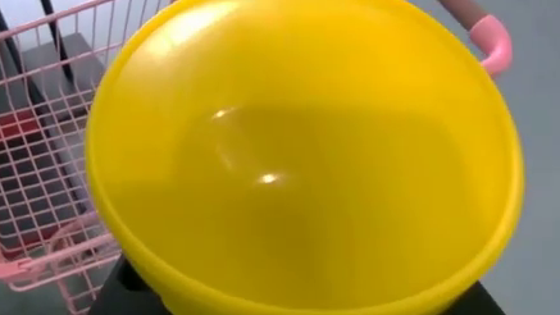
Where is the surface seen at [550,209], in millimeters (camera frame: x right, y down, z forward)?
(927, 184, 1529)

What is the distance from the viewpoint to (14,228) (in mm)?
949

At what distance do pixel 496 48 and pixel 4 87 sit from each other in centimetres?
74.9

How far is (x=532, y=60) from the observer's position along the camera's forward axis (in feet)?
6.309

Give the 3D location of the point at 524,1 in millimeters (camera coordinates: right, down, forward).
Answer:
(1136, -722, 2125)

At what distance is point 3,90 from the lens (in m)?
0.708

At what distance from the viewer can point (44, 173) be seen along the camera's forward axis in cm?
103.6

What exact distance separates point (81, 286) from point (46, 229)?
16.5 centimetres

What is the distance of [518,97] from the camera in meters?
1.780

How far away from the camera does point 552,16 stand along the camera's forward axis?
83.77 inches

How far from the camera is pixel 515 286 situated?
4.404 feet

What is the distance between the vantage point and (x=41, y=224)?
973 millimetres

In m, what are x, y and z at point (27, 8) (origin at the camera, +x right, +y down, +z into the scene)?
(-0.857, -0.507, 1.398)

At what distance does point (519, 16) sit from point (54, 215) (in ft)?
6.924

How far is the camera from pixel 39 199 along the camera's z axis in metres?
0.984
